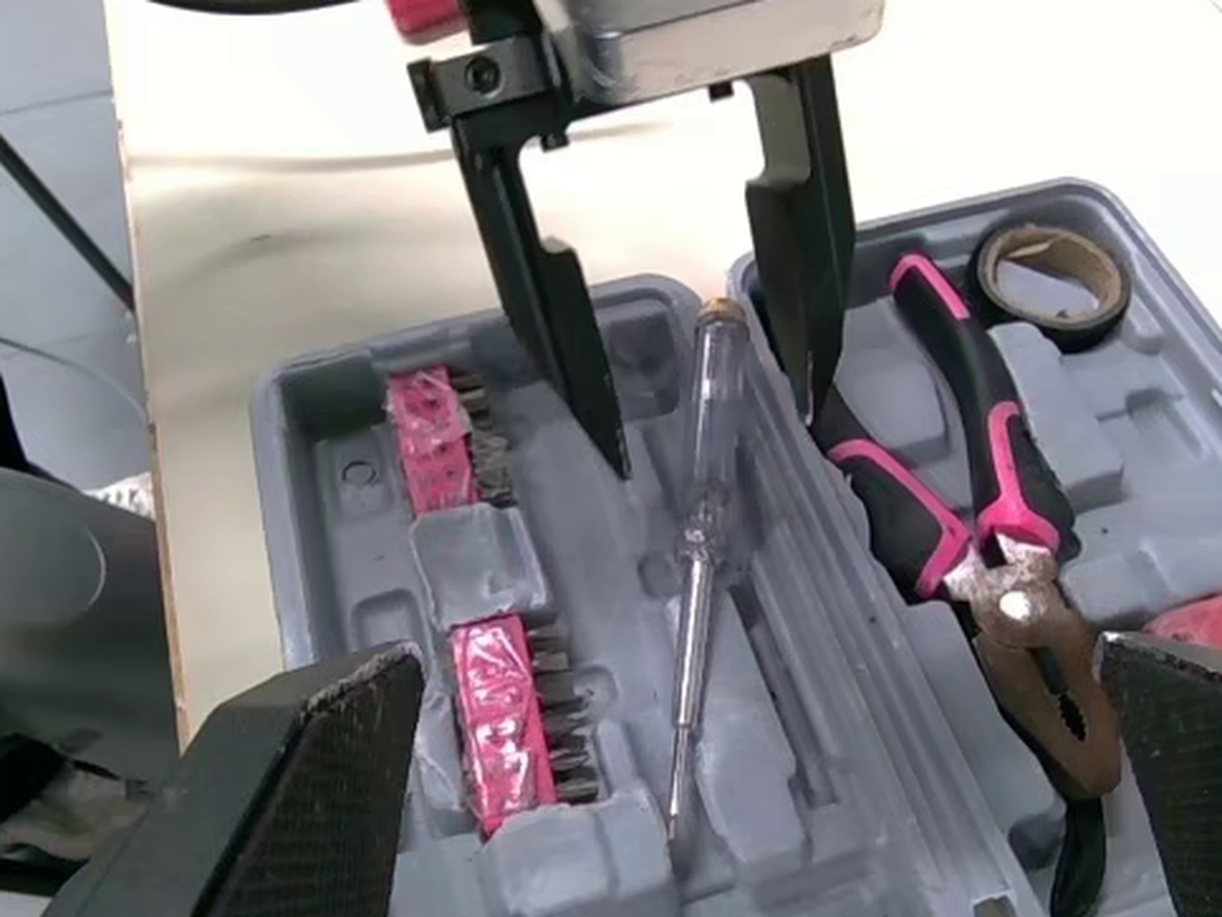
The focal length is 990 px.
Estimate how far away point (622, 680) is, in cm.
22.4
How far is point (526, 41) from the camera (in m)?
0.167
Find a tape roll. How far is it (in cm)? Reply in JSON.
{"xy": [1059, 251], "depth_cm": 27.8}
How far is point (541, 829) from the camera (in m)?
0.192
